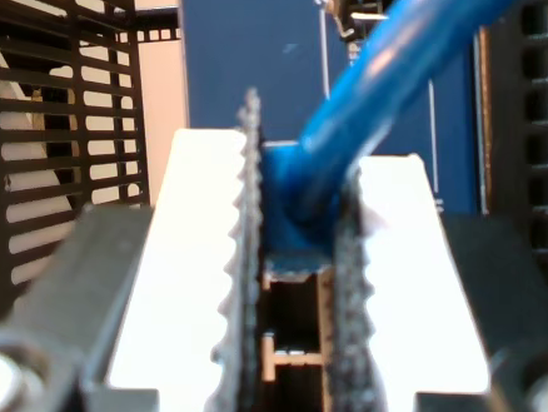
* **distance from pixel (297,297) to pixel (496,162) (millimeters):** 38
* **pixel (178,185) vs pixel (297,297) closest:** pixel (178,185)
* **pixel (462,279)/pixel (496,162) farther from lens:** pixel (496,162)
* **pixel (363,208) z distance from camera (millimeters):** 94
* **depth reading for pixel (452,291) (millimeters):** 80
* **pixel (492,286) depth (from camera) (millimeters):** 81
